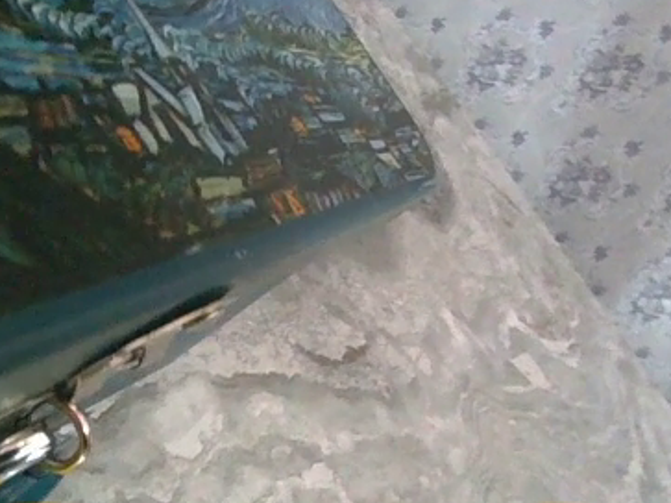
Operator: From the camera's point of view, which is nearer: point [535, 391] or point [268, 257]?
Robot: point [268, 257]
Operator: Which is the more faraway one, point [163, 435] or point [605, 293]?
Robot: point [605, 293]
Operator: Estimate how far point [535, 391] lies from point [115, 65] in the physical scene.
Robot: 309 mm
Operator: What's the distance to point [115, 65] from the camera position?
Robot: 69 mm
